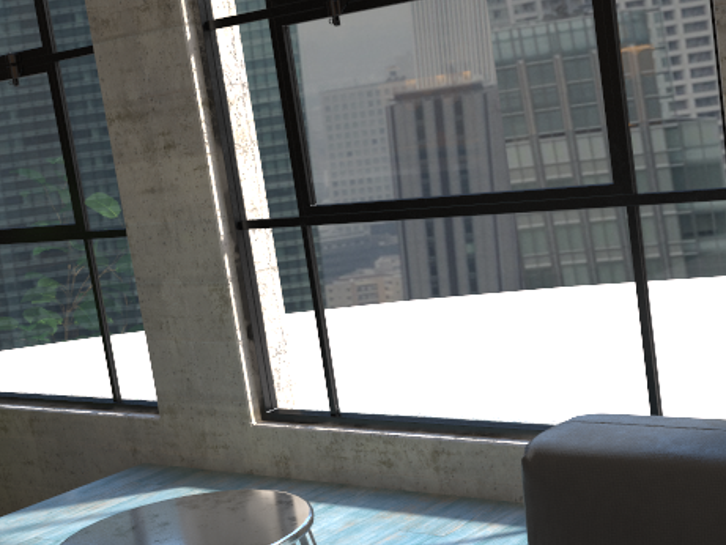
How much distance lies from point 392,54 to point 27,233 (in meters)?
1.92

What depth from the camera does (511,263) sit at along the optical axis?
3780 millimetres

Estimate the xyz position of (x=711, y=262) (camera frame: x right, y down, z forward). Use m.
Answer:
(0.85, -0.02, 3.37)

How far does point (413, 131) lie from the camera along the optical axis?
3.92 meters

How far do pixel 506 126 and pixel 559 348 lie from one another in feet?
2.00

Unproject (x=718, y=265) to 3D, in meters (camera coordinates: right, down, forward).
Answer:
(0.86, -0.02, 3.36)

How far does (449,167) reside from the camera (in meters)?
3.86

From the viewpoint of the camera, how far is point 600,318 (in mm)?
3619

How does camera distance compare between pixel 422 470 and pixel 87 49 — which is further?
pixel 87 49

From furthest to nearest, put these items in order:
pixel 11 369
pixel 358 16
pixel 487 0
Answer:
pixel 11 369
pixel 358 16
pixel 487 0

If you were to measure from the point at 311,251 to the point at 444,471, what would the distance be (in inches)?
31.4

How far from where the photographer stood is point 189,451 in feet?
15.6

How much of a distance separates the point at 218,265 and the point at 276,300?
8.7 inches

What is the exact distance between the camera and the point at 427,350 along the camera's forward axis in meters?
4.04

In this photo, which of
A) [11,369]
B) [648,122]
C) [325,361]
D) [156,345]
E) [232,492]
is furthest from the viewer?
[11,369]

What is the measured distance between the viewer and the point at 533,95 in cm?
363

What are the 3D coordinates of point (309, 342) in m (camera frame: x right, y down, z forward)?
(-0.17, 0.22, 4.36)

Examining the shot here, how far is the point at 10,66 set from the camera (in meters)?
5.05

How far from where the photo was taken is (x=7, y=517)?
14.7 feet

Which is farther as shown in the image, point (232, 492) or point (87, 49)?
point (87, 49)

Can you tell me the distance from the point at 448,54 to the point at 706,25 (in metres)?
0.77

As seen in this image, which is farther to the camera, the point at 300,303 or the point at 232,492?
the point at 300,303

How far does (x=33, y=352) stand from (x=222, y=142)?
4.75 feet
